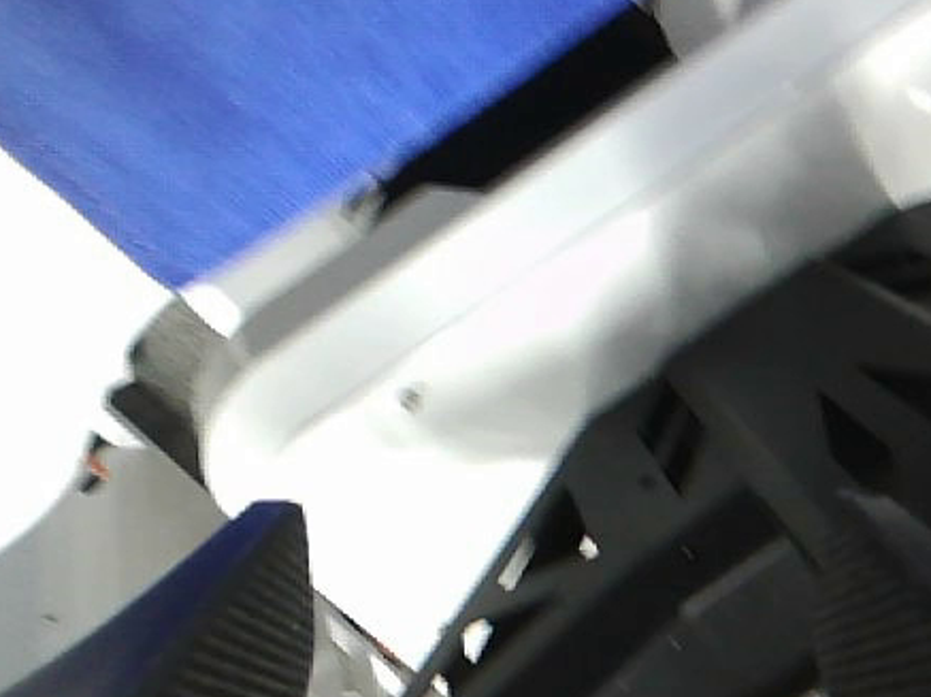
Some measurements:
[request] What side-to-side motion aligns the claw with the grey bracket at column 697, row 261?
(1) 66 mm left (2) 66 mm right
[reply] 2
[request] Along the gripper's pointing direction, how far is the fingertip plane from the grey bracket at column 697, row 261?
(1) 349 mm (2) 591 mm (3) 205 mm
[reply] 1
